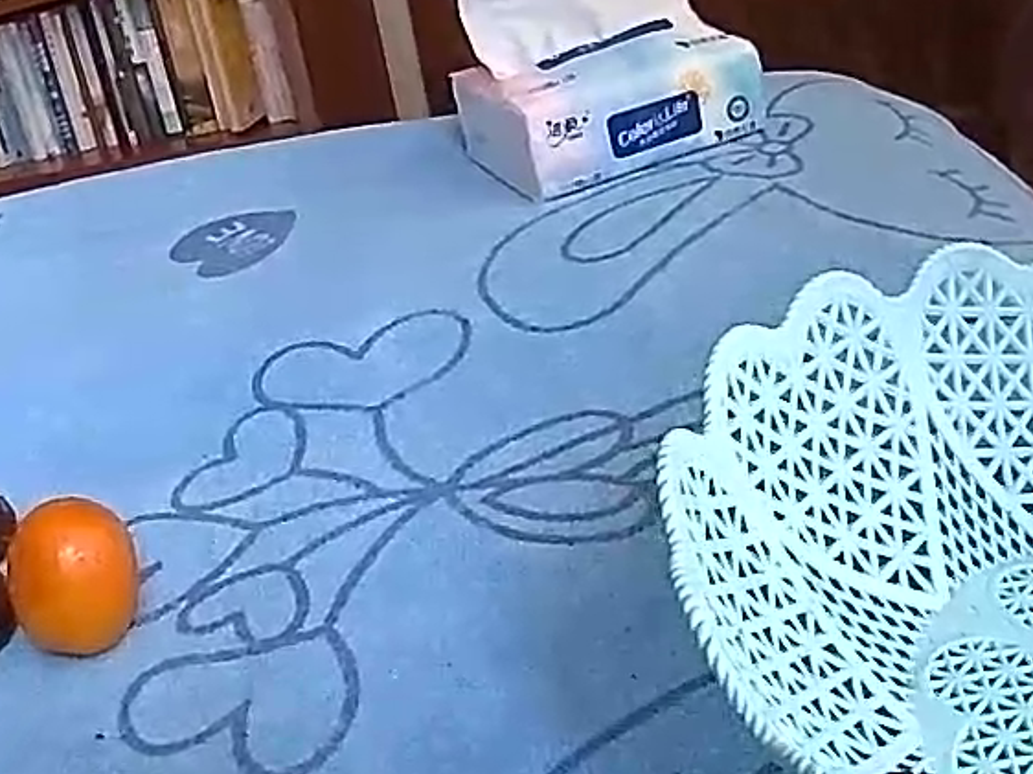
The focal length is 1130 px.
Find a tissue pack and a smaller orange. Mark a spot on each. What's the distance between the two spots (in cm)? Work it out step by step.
Tissue pack: at (662, 92), depth ≈ 48.6 cm
Smaller orange: at (70, 565), depth ≈ 28.2 cm
Offset in the image plane ≈ 28.6 cm
Depth offset = 48.6 - 28.2 = 20.4 cm
Distance = sqrt(offset in the image plane^2 + depth offset^2) = sqrt(28.6^2 + 20.4^2) = 35.1 cm
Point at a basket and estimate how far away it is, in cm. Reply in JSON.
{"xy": [958, 515], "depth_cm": 24.9}
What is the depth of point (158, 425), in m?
0.393
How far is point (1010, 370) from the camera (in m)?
0.257
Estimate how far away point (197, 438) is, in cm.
37.9
